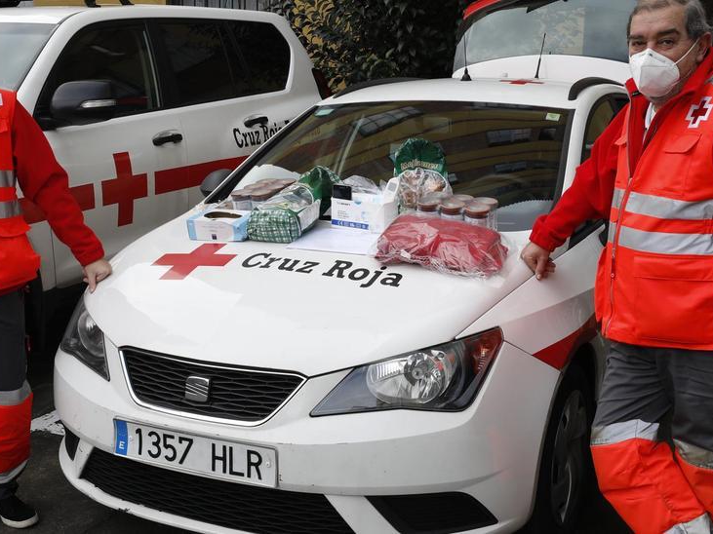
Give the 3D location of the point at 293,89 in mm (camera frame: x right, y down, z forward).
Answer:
(-391, -1094, 5973)

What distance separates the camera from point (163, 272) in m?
3.17

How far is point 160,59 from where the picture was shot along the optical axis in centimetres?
505

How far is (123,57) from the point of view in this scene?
4856 millimetres

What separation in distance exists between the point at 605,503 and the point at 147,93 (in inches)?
116

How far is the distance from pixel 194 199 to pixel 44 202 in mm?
1912

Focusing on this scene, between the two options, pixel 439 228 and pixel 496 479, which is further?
pixel 439 228

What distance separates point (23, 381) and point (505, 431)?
159 cm

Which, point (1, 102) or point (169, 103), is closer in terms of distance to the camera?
point (1, 102)

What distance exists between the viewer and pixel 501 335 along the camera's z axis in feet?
8.92

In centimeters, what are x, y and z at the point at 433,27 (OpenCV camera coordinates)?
(63, -197, 806)

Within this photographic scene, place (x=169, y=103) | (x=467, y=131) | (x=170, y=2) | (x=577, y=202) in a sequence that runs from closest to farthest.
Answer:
(x=577, y=202) → (x=467, y=131) → (x=169, y=103) → (x=170, y=2)

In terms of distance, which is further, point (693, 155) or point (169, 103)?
point (169, 103)

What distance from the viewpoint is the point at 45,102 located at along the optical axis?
4279mm

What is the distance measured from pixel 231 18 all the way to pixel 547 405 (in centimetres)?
376

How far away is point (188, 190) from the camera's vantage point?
499cm

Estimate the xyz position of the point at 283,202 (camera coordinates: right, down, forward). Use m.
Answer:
(-0.26, -0.23, 3.46)

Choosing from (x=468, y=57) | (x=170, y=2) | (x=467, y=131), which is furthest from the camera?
(x=170, y=2)

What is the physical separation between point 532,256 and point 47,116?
2.34 m

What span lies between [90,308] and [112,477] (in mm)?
561

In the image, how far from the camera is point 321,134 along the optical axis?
4.13 meters

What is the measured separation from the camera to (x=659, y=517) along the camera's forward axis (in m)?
2.59

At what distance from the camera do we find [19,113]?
10.1ft
